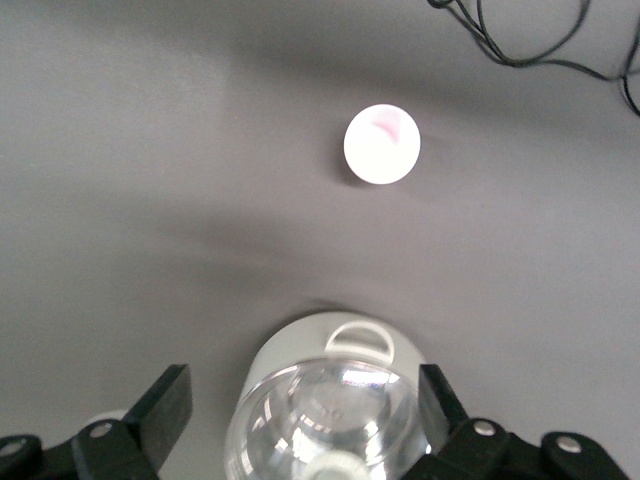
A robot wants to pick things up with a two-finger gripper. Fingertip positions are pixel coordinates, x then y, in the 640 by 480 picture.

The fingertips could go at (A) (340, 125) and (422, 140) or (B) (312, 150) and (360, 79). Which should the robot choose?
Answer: A

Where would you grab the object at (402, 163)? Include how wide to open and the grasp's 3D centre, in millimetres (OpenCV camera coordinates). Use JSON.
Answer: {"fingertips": [[378, 187], [394, 104]], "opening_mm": 89, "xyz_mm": [69, -102, 419]}

